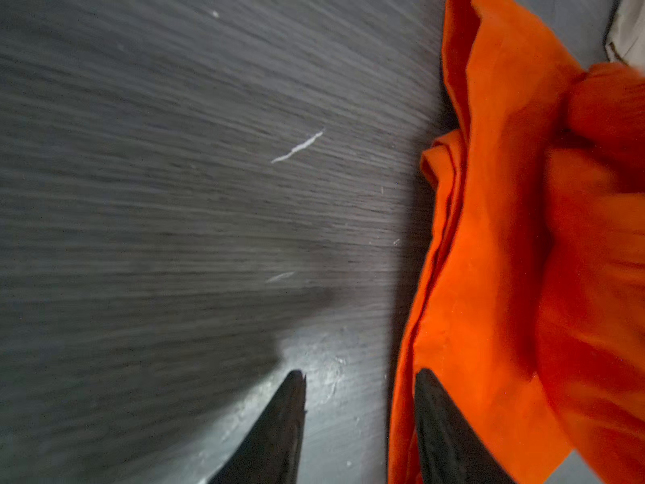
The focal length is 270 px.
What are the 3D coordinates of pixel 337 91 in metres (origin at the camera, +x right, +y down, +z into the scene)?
(0.006, -0.056, 0.105)

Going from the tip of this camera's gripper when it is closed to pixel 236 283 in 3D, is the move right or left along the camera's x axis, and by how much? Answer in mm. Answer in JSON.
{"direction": "left", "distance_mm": 40}

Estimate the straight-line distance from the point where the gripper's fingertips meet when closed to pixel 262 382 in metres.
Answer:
0.04

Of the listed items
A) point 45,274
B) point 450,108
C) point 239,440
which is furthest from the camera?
point 450,108

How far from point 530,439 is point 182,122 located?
24.4 centimetres

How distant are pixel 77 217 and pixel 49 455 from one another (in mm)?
59

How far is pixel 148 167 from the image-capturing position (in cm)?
8.3

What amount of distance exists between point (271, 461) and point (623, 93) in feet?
0.64

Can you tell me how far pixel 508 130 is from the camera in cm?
12.5

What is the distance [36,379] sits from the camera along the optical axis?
0.08 metres

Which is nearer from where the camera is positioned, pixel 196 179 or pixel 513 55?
pixel 196 179

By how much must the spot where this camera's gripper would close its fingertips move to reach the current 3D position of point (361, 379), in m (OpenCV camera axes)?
(0.007, 0.012, 0.032)

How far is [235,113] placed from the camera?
0.09m

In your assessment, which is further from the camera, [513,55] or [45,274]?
[513,55]

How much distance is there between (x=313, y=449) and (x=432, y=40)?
0.18 m

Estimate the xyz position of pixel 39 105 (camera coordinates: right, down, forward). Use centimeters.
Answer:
(-6.7, -3.0, 7.3)

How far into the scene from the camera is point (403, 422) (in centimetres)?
13.1

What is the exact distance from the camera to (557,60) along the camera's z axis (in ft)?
0.42

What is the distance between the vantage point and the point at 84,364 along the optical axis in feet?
0.27

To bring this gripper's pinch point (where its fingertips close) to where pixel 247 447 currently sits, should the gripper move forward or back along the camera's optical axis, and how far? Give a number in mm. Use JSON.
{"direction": "back", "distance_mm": 29}

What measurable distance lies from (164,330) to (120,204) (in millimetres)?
36

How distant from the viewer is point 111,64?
7.7cm

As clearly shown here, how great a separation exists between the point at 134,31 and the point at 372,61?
80 mm

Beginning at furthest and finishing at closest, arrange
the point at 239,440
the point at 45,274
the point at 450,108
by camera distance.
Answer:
the point at 450,108
the point at 239,440
the point at 45,274

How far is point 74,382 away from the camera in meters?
0.08

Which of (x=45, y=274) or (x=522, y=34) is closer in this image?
(x=45, y=274)

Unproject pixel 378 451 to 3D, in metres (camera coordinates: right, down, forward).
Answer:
(0.029, 0.099, 0.137)
